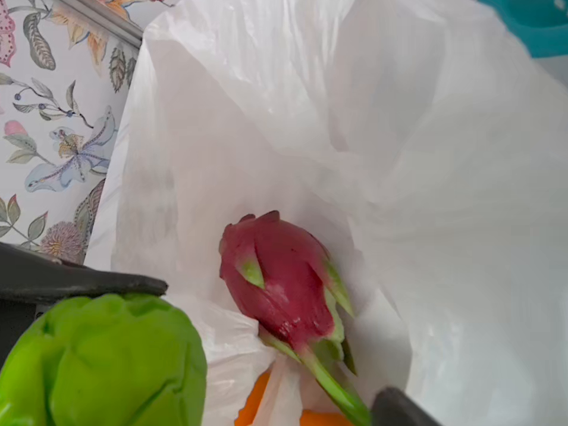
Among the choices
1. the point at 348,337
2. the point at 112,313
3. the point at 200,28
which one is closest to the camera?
the point at 112,313

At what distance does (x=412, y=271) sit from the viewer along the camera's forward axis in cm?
19.4

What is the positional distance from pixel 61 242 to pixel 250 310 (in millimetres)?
570

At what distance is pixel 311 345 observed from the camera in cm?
31.3

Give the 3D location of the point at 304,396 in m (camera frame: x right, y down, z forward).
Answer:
(0.010, 0.121, 0.308)

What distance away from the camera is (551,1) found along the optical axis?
10.37 inches

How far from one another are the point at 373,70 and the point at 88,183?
28.95 inches

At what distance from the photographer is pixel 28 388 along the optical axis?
0.087m

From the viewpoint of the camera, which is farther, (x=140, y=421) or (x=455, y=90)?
(x=455, y=90)

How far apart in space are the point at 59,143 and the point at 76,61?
0.166 meters

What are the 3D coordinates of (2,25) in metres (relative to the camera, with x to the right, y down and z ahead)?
(-0.515, -0.326, 0.613)

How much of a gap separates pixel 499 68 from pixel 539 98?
14mm

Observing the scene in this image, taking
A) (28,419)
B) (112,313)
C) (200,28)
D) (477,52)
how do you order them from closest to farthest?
(28,419) < (112,313) < (477,52) < (200,28)

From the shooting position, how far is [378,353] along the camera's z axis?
1.104ft

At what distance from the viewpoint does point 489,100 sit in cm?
15.1

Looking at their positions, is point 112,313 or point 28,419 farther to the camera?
point 112,313

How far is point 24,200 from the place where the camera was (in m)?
0.658

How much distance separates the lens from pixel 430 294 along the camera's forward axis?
0.194m

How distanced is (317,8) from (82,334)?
0.142 meters

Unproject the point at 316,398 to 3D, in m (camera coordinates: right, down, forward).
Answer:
(0.019, 0.125, 0.316)

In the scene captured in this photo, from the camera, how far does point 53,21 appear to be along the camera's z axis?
68.9 centimetres

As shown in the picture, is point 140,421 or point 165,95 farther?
point 165,95

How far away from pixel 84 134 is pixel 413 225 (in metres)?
0.747
